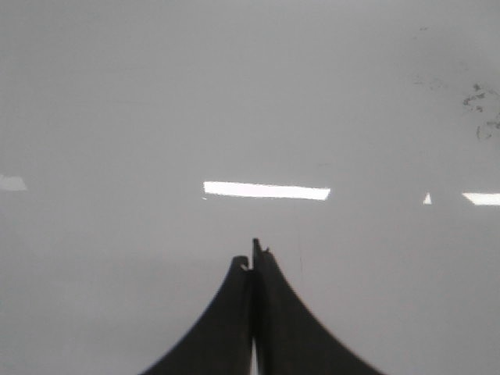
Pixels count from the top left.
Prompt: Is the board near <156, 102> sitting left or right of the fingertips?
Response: left

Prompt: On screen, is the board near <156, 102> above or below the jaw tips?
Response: above

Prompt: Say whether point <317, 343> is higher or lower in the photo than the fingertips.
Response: lower

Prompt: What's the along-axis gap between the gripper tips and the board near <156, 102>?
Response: about 28.0 centimeters

